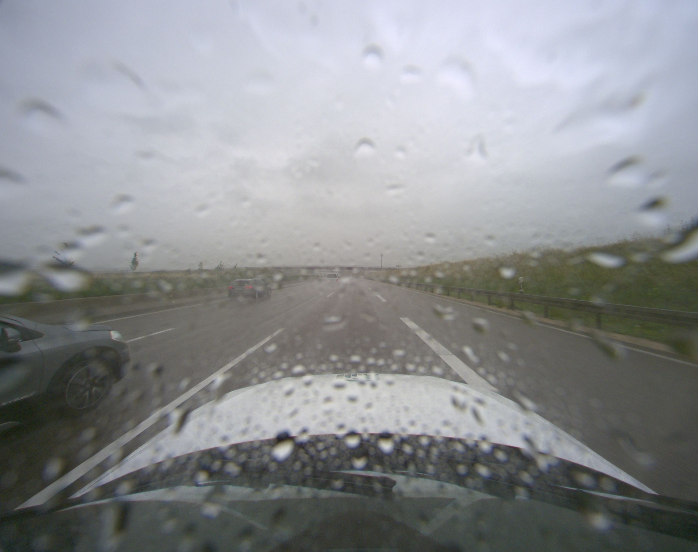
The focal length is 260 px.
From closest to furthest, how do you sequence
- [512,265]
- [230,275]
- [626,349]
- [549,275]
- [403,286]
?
[626,349], [549,275], [512,265], [230,275], [403,286]

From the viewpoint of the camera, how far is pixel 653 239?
1211 centimetres

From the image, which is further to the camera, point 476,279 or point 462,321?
point 476,279

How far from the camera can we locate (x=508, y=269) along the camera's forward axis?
68.9 feet

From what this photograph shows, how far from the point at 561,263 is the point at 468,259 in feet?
52.5

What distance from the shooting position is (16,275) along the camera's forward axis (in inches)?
989

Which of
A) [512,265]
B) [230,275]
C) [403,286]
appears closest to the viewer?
[512,265]

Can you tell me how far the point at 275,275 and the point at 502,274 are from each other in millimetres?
28522

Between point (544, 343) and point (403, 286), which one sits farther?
point (403, 286)

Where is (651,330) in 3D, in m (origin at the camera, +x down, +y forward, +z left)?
(1.58, 7.57, -8.61)

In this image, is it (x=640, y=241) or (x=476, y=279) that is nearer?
(x=640, y=241)

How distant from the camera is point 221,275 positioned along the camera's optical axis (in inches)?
892

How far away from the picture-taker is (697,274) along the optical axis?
28.9 ft

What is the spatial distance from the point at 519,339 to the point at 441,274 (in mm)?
29350

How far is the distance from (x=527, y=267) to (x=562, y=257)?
2.32m

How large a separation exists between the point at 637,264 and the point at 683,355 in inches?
369

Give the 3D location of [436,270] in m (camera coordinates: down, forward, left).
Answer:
(-0.59, 39.57, -12.51)

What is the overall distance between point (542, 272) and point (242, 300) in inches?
749

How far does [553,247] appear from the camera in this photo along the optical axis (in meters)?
18.7

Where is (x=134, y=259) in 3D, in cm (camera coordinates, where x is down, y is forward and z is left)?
(-231, 4143, 3487)

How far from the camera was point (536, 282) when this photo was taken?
1628cm

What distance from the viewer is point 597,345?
207 inches

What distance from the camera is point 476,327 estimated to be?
7.56 metres
